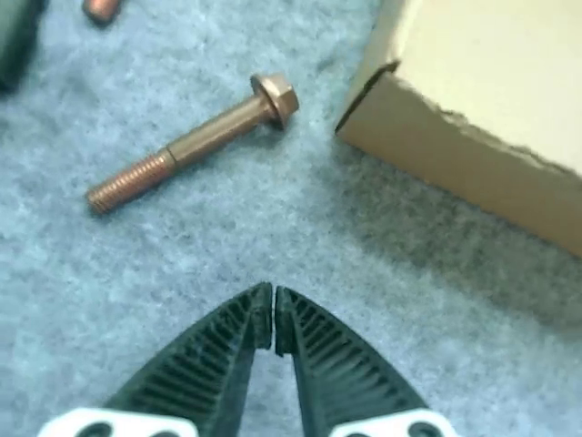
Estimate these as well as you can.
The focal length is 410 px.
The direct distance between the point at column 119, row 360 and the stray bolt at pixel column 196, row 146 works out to 7.1 centimeters.
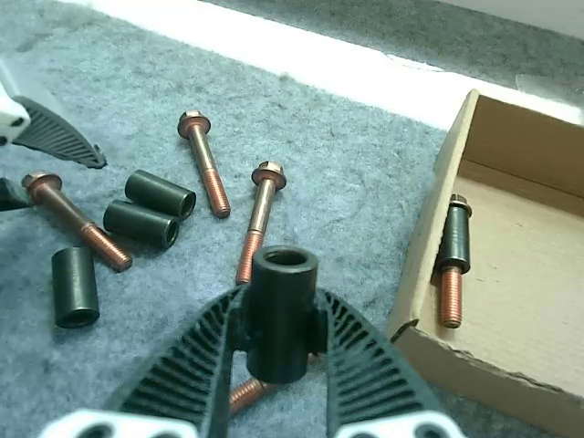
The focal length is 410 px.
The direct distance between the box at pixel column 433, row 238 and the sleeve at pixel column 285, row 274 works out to 8.6 centimeters.
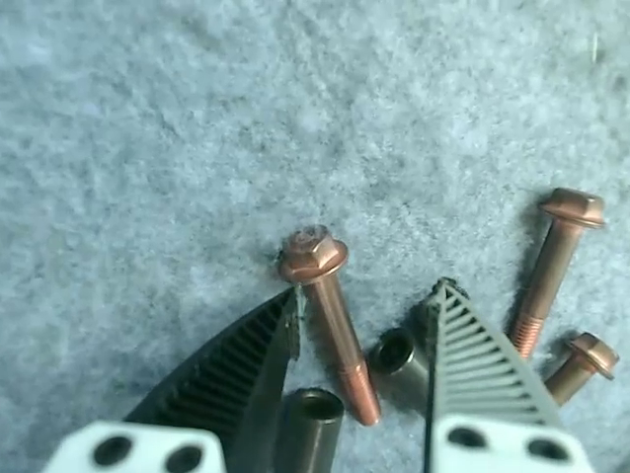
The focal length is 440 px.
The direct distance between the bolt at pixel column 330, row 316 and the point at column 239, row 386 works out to 4.3 centimeters.
